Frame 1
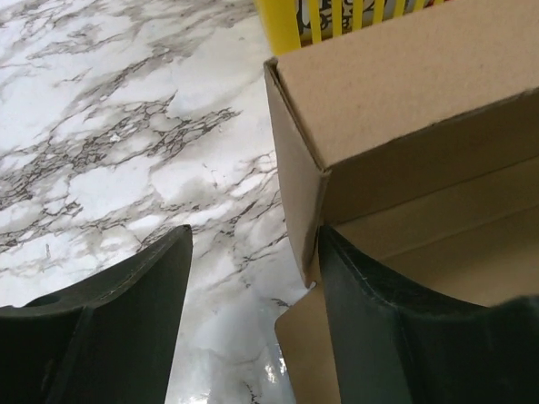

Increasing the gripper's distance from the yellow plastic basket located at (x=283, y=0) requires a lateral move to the left.
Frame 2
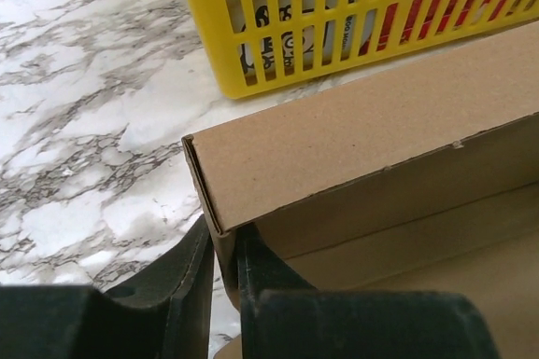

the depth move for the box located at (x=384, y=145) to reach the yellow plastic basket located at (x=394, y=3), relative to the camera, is farther
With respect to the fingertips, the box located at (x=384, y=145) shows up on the right side of the frame.
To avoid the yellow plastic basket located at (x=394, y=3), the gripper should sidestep left.
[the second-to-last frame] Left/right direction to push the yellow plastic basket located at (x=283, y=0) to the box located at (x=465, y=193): right.
